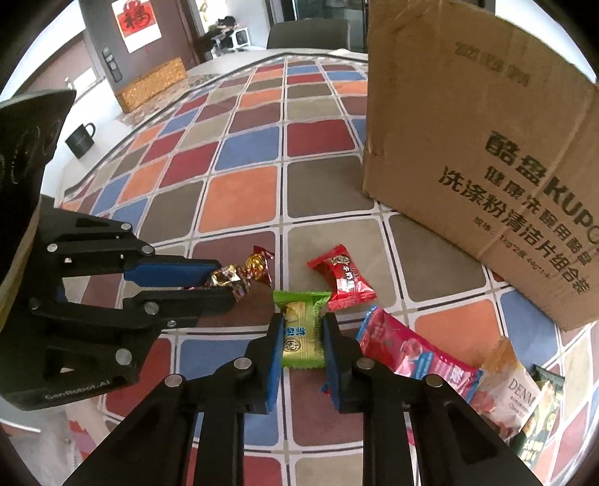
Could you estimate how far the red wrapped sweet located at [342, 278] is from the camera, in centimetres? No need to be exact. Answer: 13
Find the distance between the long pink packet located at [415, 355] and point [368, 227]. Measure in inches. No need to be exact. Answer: 4
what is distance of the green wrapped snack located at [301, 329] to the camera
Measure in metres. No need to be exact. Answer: 0.11
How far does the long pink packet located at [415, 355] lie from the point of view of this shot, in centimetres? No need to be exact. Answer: 10
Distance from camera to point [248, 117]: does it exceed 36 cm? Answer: No
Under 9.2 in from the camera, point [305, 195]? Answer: Yes
